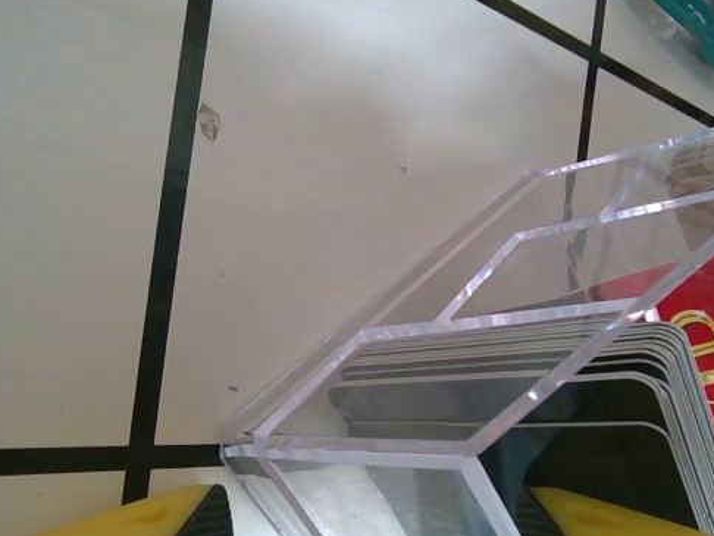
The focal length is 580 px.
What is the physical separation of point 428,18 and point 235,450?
0.305 ft

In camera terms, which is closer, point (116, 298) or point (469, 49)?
point (116, 298)

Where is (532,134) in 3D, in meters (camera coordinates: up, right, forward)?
(0.032, 0.042, 0.139)

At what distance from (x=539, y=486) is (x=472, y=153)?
73 millimetres

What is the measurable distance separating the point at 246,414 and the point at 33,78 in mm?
62

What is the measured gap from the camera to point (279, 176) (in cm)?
10.5

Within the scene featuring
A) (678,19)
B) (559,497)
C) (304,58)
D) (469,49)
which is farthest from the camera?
(678,19)

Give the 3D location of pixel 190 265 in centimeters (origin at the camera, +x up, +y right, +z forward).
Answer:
(0.0, -2.8, 9.7)

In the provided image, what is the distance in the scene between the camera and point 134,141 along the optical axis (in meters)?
0.09

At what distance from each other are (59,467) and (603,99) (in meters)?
0.15

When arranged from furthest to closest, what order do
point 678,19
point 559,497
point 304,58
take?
point 678,19 > point 304,58 > point 559,497

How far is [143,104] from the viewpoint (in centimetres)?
9.2

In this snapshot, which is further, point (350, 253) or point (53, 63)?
point (350, 253)

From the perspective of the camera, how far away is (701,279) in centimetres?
9.2

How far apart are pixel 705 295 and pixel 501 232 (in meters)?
0.04

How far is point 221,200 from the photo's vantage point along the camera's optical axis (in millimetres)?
99

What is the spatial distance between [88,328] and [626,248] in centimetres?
8.5

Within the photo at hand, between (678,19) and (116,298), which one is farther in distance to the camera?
(678,19)

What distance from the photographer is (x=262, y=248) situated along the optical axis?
103 millimetres

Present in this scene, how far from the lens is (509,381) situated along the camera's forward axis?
76mm

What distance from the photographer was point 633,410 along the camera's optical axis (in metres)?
0.07

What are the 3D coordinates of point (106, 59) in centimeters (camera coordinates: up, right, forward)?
(3.1, -3.8, 8.9)

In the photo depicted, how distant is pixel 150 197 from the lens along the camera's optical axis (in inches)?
3.66
